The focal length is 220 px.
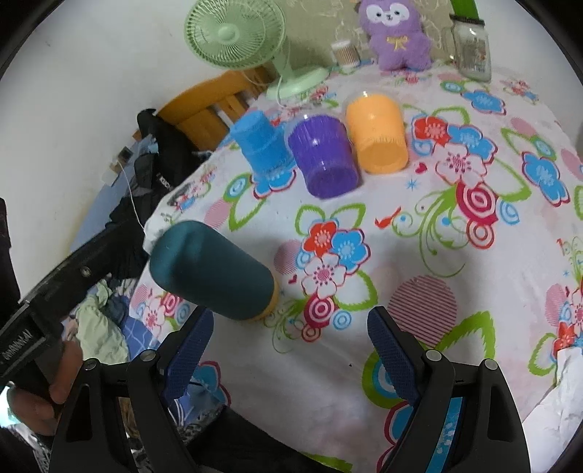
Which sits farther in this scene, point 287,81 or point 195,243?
point 287,81

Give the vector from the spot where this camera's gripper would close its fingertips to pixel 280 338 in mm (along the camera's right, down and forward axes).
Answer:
(-9, 44, 62)

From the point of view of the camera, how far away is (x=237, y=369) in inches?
7.61

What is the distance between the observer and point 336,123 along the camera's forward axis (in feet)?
0.692

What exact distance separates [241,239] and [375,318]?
20.3cm

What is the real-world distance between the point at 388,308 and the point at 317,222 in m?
0.114

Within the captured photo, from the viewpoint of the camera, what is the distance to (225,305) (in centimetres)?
16.9

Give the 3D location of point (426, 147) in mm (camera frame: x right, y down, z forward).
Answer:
(163, -120, 210)

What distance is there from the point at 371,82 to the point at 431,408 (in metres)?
0.491

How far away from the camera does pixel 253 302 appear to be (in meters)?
0.185

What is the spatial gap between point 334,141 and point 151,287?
35.2 centimetres

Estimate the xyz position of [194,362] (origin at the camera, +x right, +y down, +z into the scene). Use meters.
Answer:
(-0.043, 0.051, 0.085)

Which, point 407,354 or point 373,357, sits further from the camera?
point 373,357

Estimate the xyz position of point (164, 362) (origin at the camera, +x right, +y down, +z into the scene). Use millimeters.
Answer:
(-46, 42, 66)

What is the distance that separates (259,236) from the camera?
261mm

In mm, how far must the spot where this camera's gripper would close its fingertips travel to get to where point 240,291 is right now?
58

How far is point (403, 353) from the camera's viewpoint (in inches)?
2.88

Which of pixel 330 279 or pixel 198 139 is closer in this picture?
pixel 330 279

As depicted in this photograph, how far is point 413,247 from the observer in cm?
17.3

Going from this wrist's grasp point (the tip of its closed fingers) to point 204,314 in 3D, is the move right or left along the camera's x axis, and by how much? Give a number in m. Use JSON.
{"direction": "left", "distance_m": 0.043}

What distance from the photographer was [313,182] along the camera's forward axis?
214mm

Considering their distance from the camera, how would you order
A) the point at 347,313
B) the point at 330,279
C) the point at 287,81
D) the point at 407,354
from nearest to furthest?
the point at 407,354 < the point at 347,313 < the point at 330,279 < the point at 287,81

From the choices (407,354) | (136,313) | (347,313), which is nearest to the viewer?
(407,354)

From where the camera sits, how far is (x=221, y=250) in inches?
6.12

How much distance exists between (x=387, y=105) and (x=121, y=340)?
1.309m

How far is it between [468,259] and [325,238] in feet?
0.452

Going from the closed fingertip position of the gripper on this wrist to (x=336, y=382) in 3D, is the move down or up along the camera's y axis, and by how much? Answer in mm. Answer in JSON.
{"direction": "down", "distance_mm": 69}
